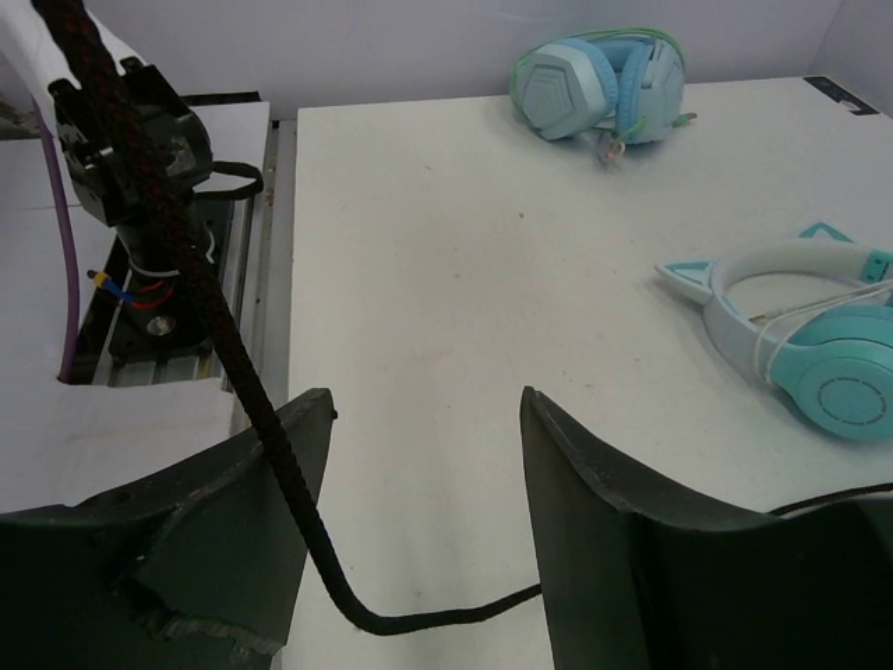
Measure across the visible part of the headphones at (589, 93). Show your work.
Real size ≈ 17.1 cm
Opposite edges: (516, 106), (684, 78)
Apparent size = √((684 − 516)² + (106 − 78)²) = 170 px
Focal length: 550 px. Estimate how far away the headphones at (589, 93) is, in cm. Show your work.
Depth = focal length × real size / apparent size = 550 × 17.1 / 170 = 55.3 cm
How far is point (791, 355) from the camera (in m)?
0.33
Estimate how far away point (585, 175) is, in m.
0.55
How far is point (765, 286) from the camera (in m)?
0.44
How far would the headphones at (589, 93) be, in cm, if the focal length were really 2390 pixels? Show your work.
Depth = focal length × real size / apparent size = 2390 × 17.1 / 170 = 240.4 cm
